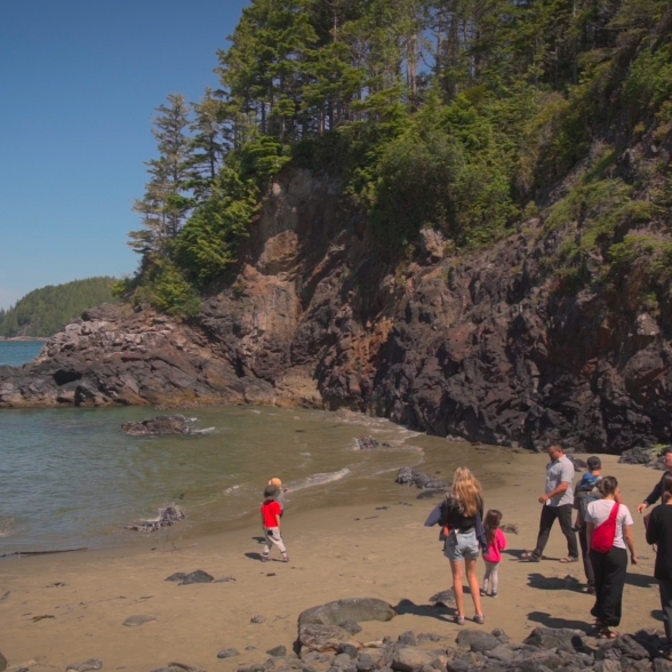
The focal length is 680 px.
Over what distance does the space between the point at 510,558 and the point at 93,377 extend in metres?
25.8

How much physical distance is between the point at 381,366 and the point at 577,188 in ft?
31.2

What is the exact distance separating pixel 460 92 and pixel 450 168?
31.9 ft

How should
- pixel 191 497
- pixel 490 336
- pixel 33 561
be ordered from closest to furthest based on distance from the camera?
pixel 33 561 → pixel 191 497 → pixel 490 336

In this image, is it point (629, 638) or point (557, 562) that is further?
point (557, 562)

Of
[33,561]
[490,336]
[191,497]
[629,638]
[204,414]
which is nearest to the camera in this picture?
[629,638]

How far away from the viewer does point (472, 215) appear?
83.1 feet

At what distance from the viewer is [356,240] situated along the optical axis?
30.6 metres

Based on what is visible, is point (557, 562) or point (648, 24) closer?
point (557, 562)

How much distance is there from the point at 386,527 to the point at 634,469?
597 cm

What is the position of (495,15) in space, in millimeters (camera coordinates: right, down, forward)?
(8348, -16788, 35722)

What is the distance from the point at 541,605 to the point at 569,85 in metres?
24.9

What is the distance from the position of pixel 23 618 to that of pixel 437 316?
17.6 m

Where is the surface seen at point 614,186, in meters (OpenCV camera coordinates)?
(7.80, -4.18, 19.13)

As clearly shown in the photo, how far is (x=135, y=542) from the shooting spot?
37.7ft

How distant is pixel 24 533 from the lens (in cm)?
1212

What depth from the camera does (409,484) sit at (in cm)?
1438

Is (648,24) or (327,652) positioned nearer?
(327,652)

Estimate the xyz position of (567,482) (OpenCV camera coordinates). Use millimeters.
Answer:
(2810, 1783, 8292)

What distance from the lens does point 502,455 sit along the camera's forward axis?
17.3m

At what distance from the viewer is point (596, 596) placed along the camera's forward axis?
666 cm

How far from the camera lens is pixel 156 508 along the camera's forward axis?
13.5 m

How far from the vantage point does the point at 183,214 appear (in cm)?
4080
